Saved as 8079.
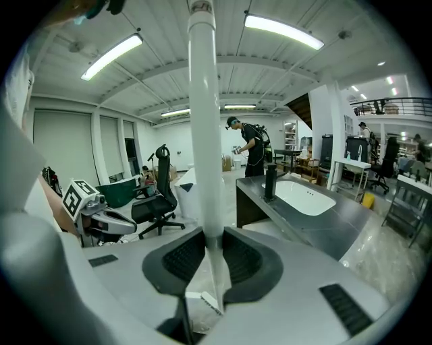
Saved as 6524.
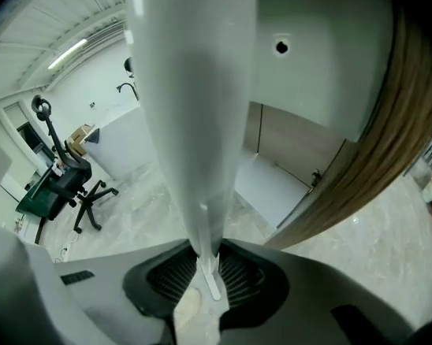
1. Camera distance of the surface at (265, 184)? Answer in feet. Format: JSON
{"estimate_ft": 1.9}
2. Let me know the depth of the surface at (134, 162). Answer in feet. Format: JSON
{"estimate_ft": 3.8}
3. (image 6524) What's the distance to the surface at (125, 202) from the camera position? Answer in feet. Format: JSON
{"estimate_ft": 3.0}
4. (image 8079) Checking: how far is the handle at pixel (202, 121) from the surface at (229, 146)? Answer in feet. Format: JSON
{"estimate_ft": 14.9}
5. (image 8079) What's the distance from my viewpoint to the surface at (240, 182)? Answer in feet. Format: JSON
{"estimate_ft": 2.6}
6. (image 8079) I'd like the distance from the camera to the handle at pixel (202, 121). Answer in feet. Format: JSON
{"estimate_ft": 0.2}
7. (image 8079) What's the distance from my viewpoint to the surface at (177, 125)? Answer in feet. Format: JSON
{"estimate_ft": 13.8}
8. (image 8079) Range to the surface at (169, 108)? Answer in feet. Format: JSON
{"estimate_ft": 9.8}
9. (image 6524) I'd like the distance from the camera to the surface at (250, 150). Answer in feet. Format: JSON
{"estimate_ft": 2.5}
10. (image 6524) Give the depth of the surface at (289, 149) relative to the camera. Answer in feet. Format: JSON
{"estimate_ft": 1.8}
